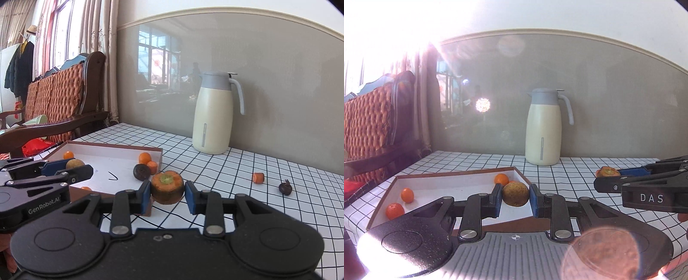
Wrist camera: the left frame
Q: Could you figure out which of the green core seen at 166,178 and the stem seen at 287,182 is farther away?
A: stem
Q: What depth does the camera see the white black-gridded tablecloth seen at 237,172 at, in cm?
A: 42.7
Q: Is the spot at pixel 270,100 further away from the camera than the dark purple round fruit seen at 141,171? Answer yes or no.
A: yes
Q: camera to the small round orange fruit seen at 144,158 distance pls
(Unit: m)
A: 0.425
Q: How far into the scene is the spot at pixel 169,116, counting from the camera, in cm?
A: 72.3
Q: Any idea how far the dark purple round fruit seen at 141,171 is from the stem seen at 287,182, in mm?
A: 377
